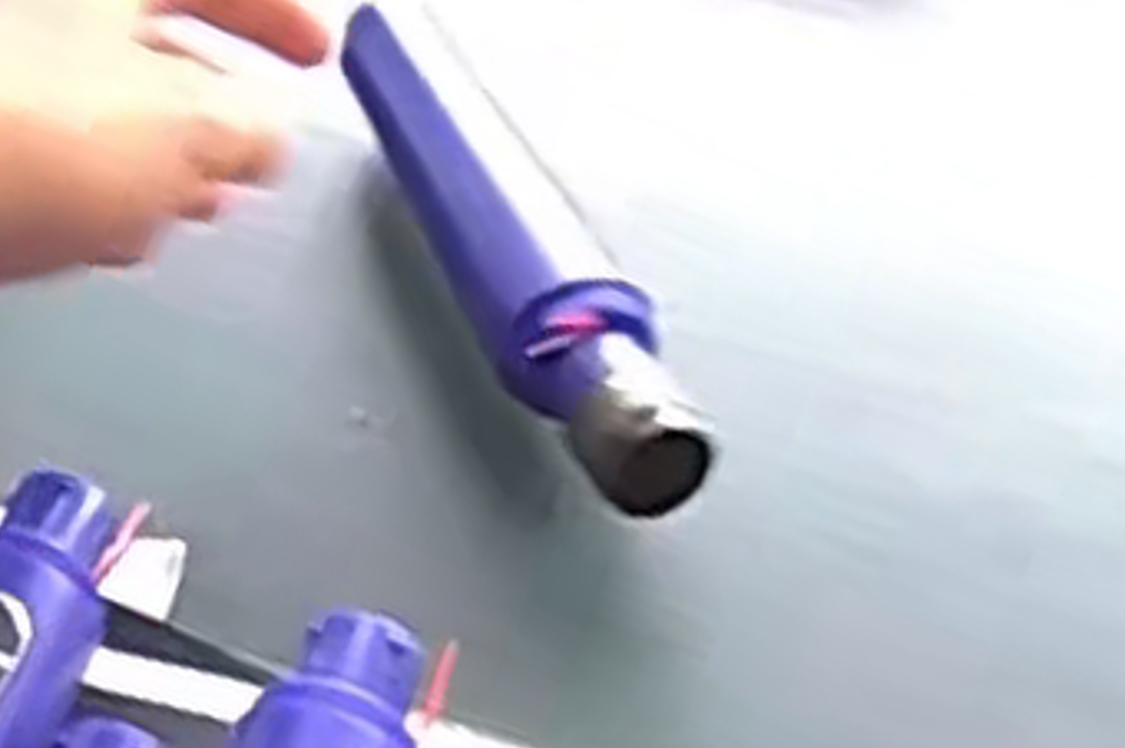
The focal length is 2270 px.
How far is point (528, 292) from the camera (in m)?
0.565
